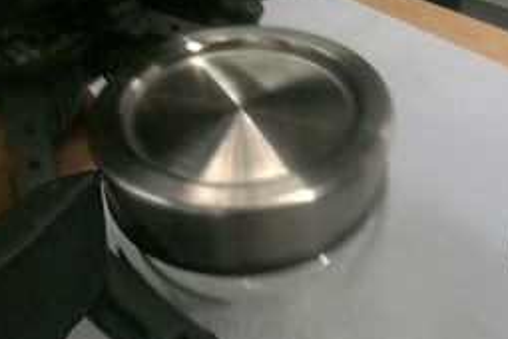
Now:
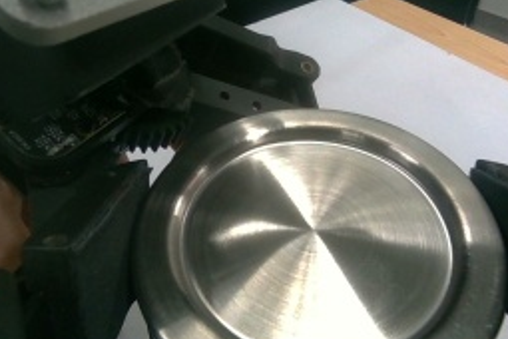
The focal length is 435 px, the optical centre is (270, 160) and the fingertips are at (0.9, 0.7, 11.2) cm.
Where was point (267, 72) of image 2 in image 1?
[217, 12]
